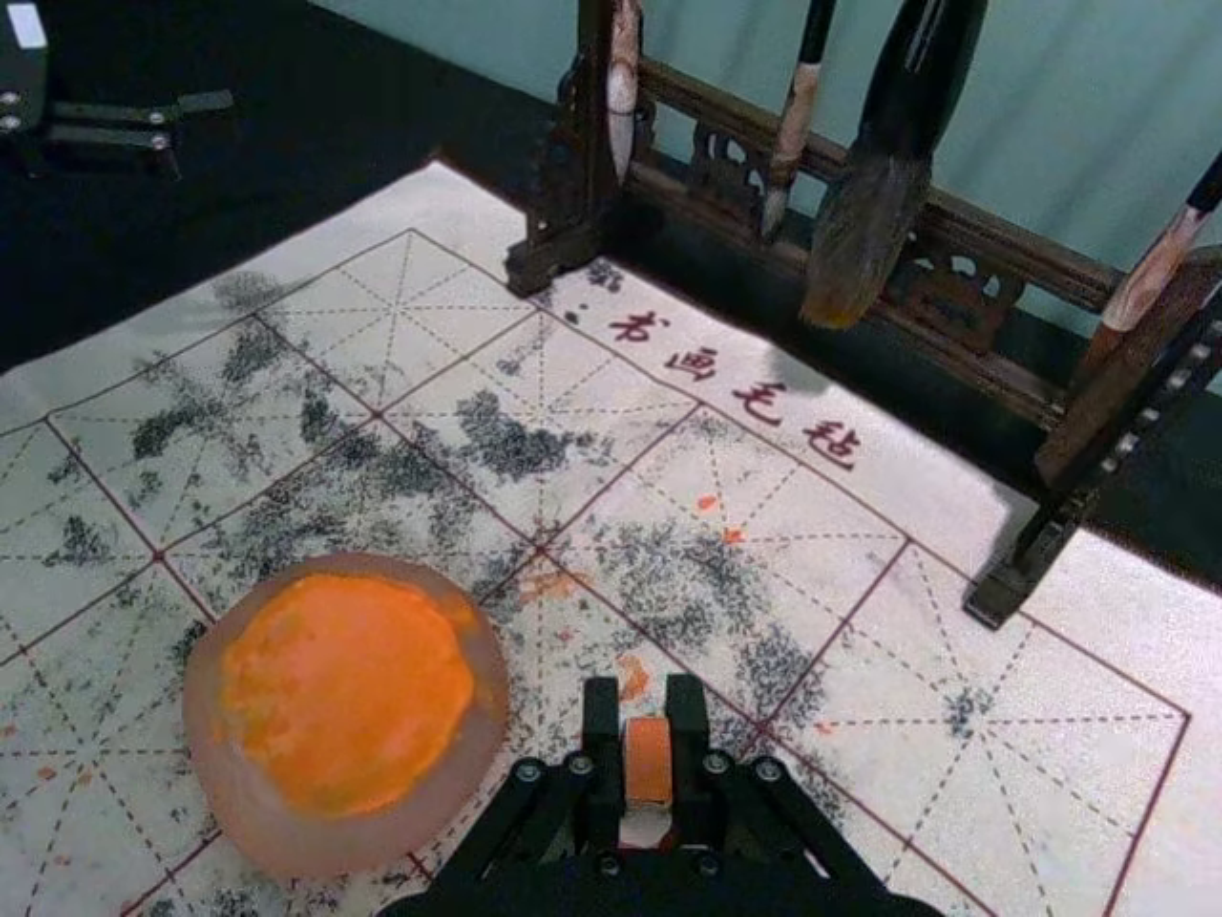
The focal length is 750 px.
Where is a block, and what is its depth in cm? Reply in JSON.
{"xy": [646, 759], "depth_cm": 15.0}
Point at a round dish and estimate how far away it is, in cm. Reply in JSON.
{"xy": [491, 713], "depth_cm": 22.7}
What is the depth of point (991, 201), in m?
0.356
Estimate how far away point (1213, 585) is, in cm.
27.1
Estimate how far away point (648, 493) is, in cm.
29.5
